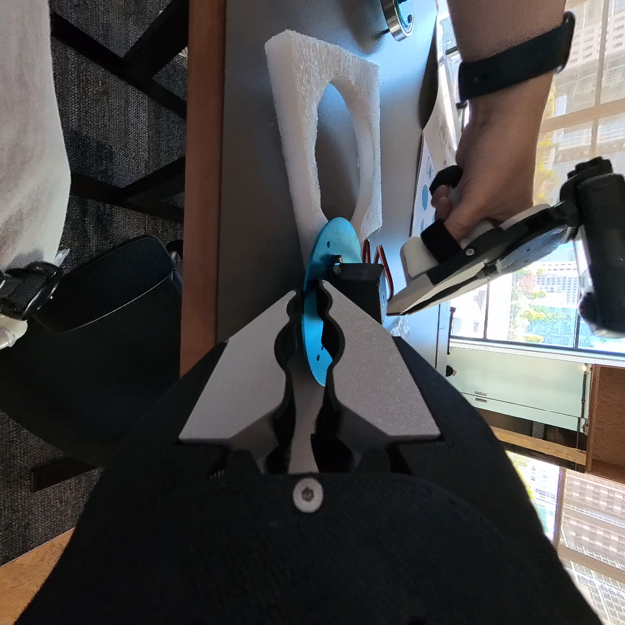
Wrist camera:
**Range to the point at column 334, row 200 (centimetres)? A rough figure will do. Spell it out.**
Twenty centimetres.

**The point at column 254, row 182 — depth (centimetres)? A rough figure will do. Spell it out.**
Fourteen centimetres.

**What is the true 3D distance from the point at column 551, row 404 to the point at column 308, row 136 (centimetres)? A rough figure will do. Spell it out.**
Four hundred twelve centimetres.

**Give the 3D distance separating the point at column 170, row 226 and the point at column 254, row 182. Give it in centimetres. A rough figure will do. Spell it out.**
One hundred twenty-two centimetres.

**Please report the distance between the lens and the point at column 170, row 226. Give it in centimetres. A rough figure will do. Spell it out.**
One hundred sixteen centimetres.

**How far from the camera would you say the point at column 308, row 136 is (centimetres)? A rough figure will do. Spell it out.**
Fourteen centimetres.

